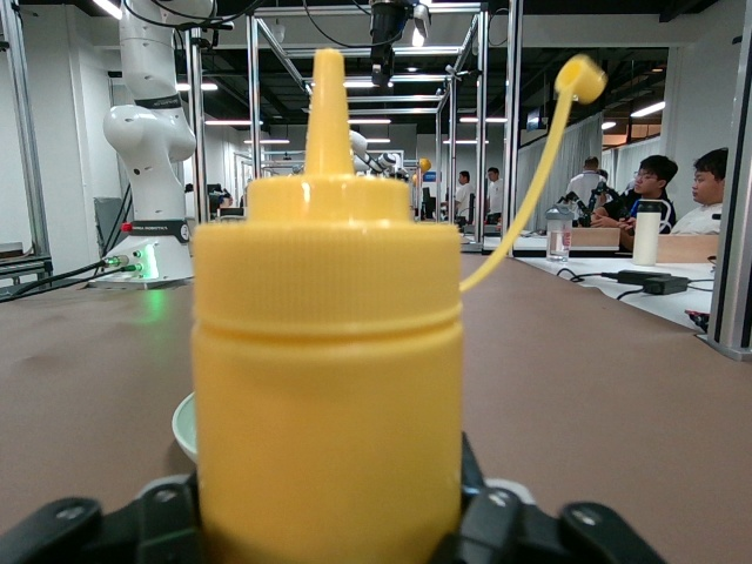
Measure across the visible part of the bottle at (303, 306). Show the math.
Physical size ≈ 5.4 cm
Edges: (195, 306), (460, 306)
Apparent size = 460 − 195 = 265 px
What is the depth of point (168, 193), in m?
1.048
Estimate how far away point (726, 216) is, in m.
0.544
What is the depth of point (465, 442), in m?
0.139
